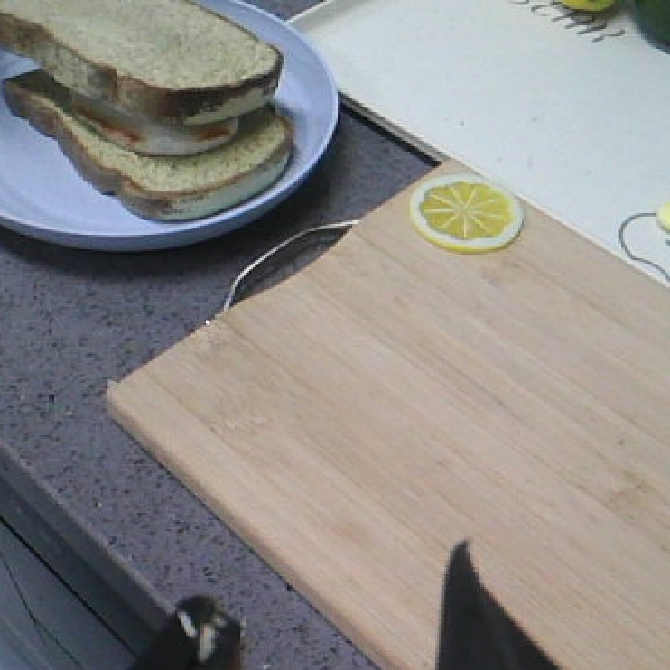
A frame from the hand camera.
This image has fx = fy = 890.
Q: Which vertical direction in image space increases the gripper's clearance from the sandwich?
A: down
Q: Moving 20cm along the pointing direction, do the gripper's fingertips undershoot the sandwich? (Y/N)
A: Y
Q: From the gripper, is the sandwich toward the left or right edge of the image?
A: left
